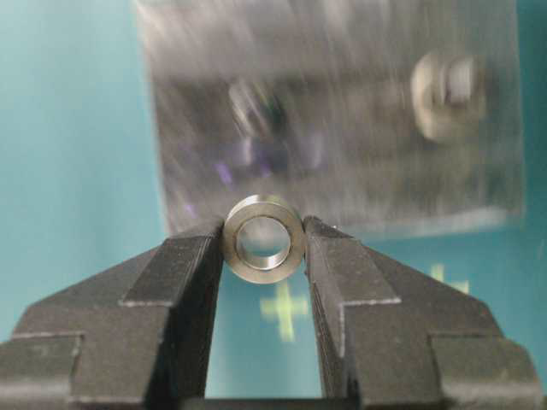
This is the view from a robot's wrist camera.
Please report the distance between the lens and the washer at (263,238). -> 24.0 centimeters
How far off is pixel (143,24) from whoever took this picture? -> 24.8 centimeters
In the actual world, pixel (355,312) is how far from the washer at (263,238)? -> 15.0 centimeters
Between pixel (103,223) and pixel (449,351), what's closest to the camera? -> pixel (449,351)
